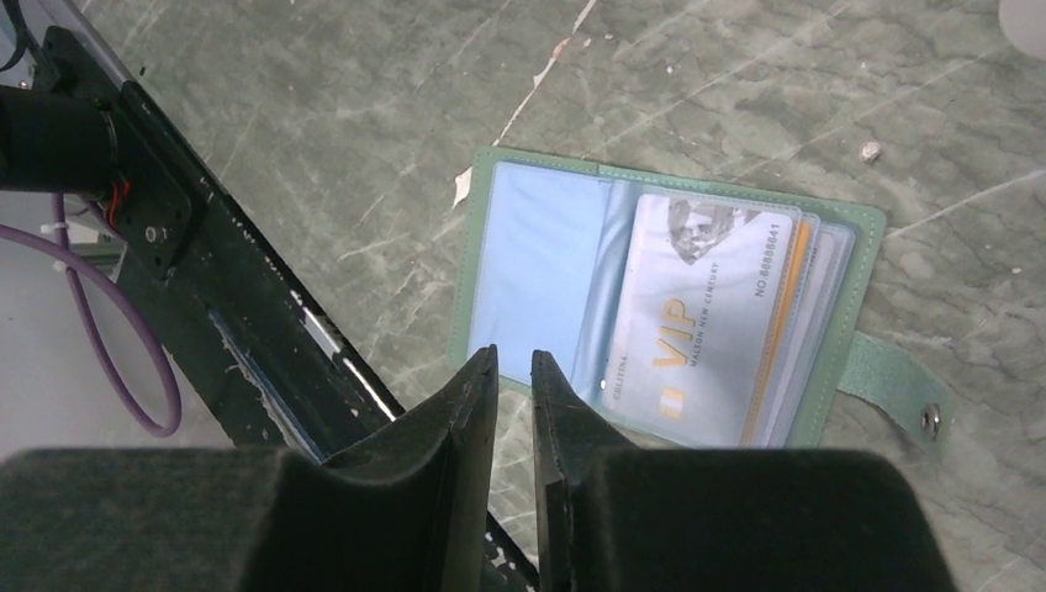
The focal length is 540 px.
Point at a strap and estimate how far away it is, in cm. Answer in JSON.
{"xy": [887, 379], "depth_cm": 18.0}
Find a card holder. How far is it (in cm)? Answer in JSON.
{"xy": [554, 204], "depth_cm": 21.9}
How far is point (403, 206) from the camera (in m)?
0.267
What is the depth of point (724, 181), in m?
0.198
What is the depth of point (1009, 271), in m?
0.164
